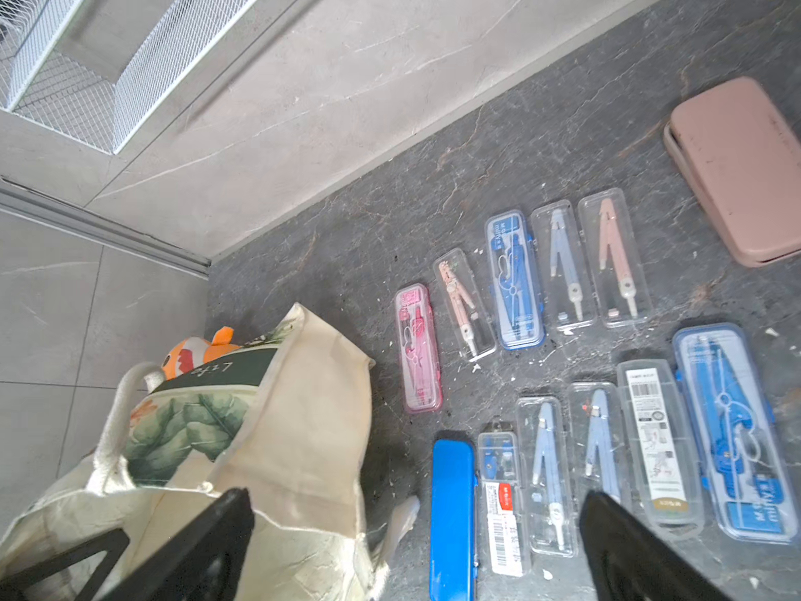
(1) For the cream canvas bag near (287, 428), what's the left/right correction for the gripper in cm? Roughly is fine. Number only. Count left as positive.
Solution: 13
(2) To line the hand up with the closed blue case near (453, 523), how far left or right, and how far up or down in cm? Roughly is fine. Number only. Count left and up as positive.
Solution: (-3, -28)
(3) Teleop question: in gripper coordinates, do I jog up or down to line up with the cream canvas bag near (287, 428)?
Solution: down
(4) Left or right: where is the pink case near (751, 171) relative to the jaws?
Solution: right
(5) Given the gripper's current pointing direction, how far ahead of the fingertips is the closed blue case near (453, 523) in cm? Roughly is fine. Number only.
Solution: 18
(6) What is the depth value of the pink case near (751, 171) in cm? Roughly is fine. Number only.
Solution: 32
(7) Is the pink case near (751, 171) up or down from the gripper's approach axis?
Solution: up
